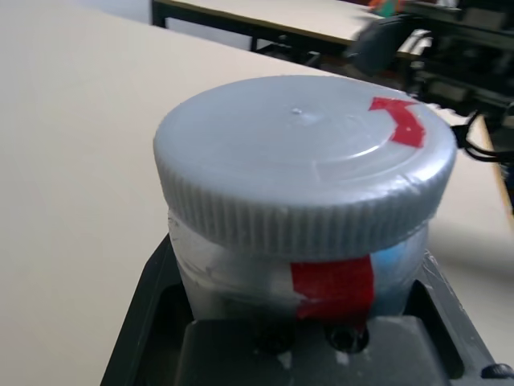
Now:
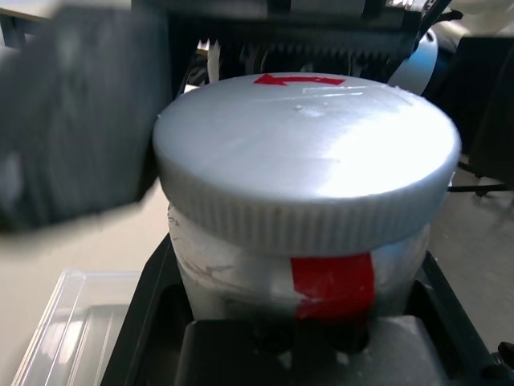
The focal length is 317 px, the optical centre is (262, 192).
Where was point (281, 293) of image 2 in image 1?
moved
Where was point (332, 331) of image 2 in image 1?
on the gripper
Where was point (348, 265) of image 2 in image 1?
on the gripper
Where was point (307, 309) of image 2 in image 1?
on the gripper
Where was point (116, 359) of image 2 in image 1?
on the gripper
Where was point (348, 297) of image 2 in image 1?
on the gripper
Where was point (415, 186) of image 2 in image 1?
moved
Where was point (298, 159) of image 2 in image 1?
moved
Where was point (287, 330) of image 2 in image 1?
on the gripper
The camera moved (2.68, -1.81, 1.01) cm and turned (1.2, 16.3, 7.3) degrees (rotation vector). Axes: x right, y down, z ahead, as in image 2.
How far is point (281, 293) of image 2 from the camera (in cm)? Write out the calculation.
In image 1: it moved, so can't triangulate
Depth by eye ≈ 6.1 cm
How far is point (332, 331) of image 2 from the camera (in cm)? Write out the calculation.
In image 1: it moves with the camera, so can't triangulate
Depth by eye ≈ 6.3 cm
